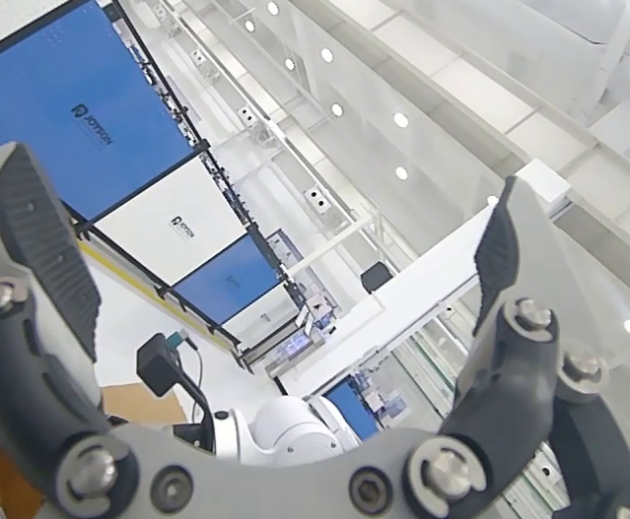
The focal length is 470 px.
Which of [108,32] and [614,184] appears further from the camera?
[614,184]

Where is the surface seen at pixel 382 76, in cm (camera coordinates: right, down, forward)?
(154.3, -405.7, 1016.5)

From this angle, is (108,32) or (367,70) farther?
(367,70)

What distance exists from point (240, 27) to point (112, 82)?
10.746 metres

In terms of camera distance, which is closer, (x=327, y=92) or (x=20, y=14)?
(x=20, y=14)

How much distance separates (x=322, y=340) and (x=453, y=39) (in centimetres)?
670.6

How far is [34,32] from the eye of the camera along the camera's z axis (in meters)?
2.083

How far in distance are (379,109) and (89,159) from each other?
9103mm

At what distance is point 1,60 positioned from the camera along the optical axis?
2095 millimetres

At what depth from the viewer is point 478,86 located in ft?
30.257

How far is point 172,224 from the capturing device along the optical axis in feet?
12.927

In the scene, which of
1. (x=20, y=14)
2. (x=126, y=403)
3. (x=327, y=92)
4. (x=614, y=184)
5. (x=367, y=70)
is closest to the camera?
(x=126, y=403)

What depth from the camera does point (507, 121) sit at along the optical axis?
8898 millimetres

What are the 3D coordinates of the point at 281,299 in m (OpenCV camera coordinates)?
(-0.442, 0.531, 6.499)

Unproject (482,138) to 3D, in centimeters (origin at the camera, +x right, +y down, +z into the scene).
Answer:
(343.2, -245.1, 963.7)

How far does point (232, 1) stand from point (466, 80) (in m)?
6.778

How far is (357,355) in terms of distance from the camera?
8398 millimetres

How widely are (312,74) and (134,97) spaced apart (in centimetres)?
986.5

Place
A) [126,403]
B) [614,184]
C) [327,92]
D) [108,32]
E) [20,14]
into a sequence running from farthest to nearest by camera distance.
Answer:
[327,92] > [614,184] > [108,32] > [20,14] > [126,403]

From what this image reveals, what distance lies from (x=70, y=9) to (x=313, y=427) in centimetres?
246.2

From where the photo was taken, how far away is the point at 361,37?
33.954 ft

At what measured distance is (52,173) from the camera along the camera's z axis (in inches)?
111.59

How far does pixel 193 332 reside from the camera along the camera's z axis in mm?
5127
